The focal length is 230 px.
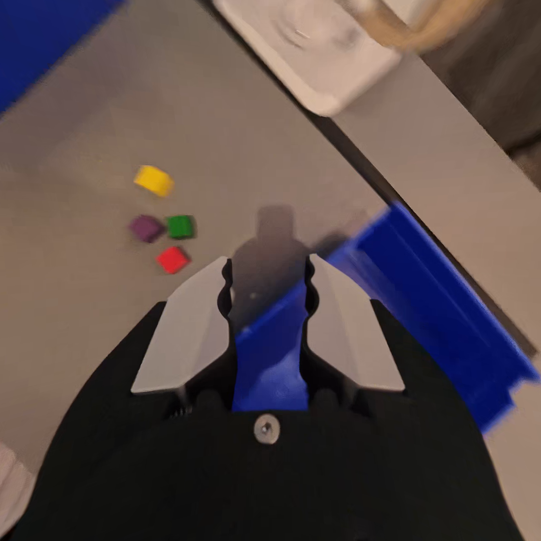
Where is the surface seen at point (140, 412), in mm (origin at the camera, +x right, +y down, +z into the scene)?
(-33, 36, 57)

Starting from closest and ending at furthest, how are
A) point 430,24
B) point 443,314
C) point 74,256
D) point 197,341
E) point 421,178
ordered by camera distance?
point 197,341
point 430,24
point 443,314
point 74,256
point 421,178

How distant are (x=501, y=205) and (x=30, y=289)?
64.7 cm

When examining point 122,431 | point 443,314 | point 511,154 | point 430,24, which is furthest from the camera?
point 511,154

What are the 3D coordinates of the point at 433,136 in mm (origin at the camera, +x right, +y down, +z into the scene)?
(230, -188, 319)

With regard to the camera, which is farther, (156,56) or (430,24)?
(156,56)

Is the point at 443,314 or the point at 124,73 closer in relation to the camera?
the point at 443,314

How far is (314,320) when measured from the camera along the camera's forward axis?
8.3 cm

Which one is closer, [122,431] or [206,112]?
[122,431]

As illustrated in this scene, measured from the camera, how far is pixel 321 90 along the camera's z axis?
309mm

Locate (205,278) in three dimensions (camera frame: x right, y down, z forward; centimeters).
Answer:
(-3.1, 0.4, 10.7)

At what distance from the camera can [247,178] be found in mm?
307

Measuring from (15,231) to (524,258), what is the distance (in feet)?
2.257

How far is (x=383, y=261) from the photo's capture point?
288 mm

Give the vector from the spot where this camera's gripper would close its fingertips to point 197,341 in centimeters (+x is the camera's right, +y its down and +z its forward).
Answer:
(-2.3, 3.0, -7.0)

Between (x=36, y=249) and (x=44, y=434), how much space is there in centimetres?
23.5

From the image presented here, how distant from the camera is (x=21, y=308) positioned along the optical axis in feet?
0.952

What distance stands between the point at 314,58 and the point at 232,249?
283mm

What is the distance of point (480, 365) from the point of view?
0.828ft

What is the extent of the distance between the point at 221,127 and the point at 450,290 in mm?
336

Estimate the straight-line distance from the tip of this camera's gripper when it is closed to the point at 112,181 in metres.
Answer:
0.280

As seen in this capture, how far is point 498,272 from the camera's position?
1.048 feet

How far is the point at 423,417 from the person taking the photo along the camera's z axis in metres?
0.056

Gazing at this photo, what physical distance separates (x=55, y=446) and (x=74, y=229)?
333 mm

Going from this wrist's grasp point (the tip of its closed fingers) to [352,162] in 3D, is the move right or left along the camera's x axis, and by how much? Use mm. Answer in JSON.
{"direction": "right", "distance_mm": 115}

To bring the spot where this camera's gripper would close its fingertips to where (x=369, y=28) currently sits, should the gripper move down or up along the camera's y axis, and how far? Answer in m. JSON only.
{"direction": "up", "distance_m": 0.194}

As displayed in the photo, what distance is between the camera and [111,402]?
0.193 ft
